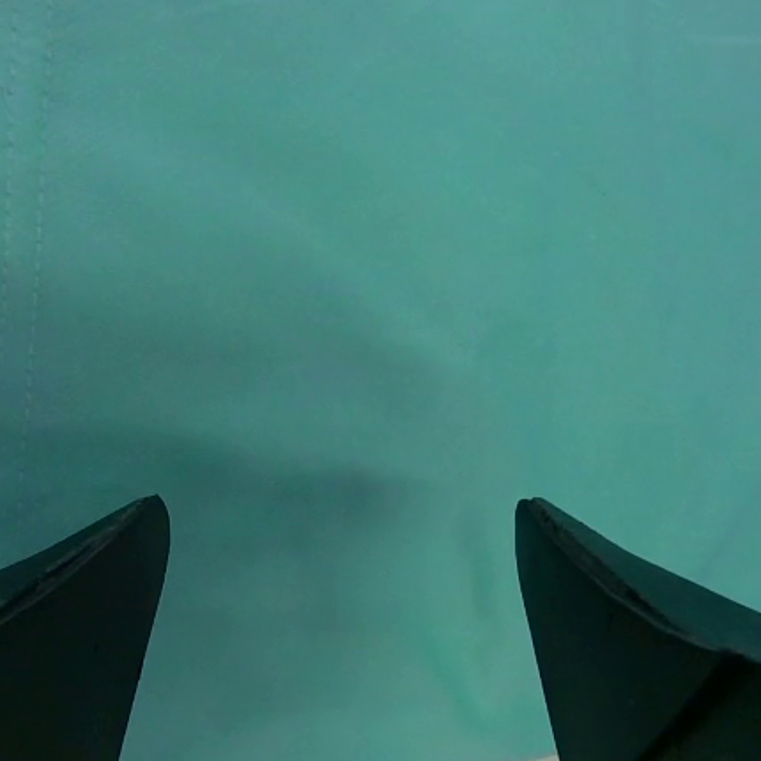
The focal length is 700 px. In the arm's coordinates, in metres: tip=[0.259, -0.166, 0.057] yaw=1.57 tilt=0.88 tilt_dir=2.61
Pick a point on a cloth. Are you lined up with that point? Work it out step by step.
Cloth: pixel (344, 276)
Where the gripper would land if it went straight down: (270, 474)
Offset right in the picture ≈ 0.021 m
Offset up in the picture ≈ 0.052 m
Picture right, in the arm's axes = (cos(yaw), sin(yaw)) = (cos(1.57), sin(1.57)) = (0.001, 1.000)
Picture up, in the arm's axes = (-sin(yaw), cos(yaw)) = (-1.000, 0.001)
Move = offset right * picture right + offset up * picture up = 0.021 * (0.001, 1.000) + 0.052 * (-1.000, 0.001) = (-0.052, 0.021) m
Target = tip + move = (0.259, -0.166) + (-0.052, 0.021) = (0.207, -0.145) m
Length of the move = sqrt((-0.052)^2 + 0.021^2) = 0.056 m
Lined up (within 0.02 m)? 0.056 >= 0.02, so no
